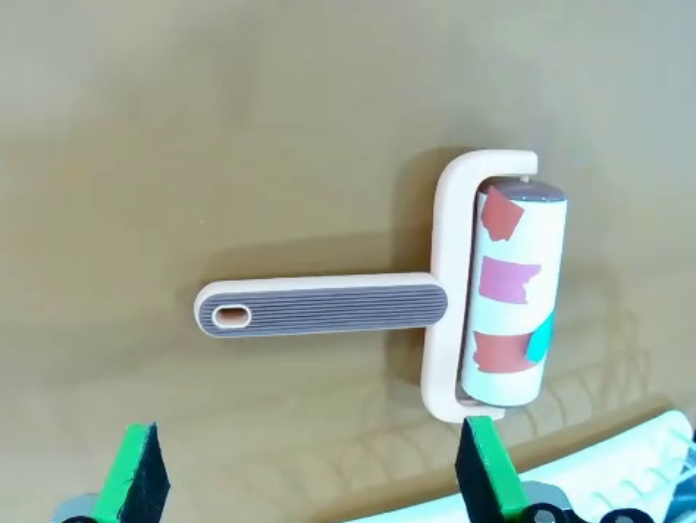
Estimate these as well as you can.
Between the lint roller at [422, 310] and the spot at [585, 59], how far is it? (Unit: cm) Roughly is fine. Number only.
16
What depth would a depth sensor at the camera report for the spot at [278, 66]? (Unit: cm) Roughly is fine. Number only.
22
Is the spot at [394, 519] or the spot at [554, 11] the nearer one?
spot at [554, 11]
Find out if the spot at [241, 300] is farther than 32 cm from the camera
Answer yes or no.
No
